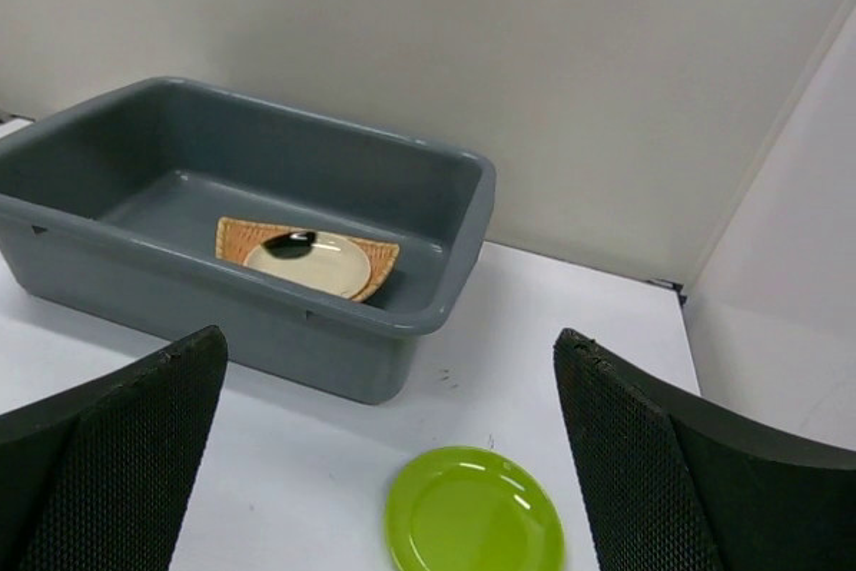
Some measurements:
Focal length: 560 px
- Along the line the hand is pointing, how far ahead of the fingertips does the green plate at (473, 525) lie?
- Roughly 5.7 cm.
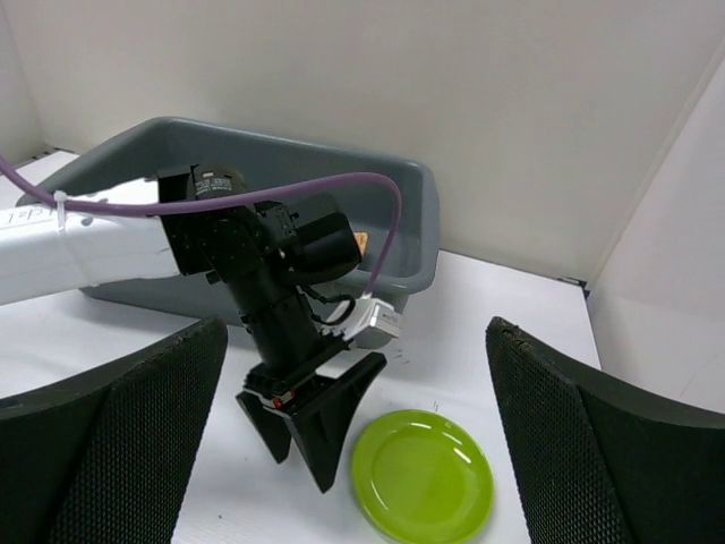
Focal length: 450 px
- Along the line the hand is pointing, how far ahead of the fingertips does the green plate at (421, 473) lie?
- Roughly 5.7 cm.
